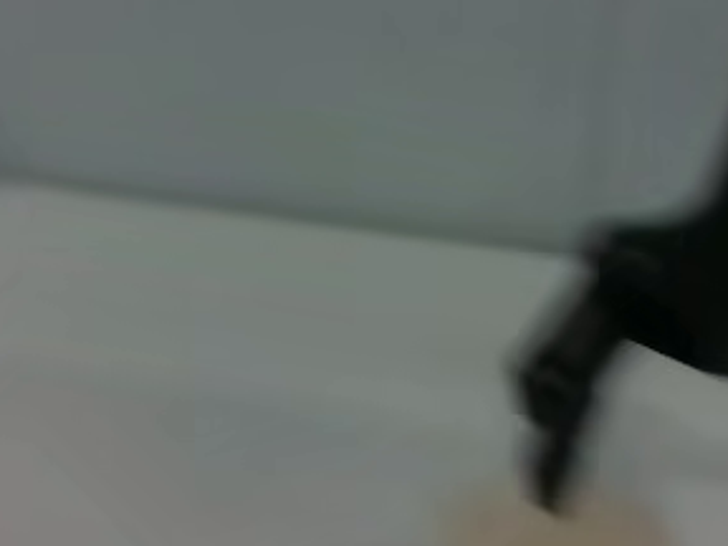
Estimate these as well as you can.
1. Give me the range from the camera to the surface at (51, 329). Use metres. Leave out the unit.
0.757
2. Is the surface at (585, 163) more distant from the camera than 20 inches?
yes
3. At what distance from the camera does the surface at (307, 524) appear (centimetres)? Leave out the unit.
60.1
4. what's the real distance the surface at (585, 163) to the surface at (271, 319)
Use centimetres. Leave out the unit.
23.7
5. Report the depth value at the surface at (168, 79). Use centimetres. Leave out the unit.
94.3
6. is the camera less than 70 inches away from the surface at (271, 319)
yes
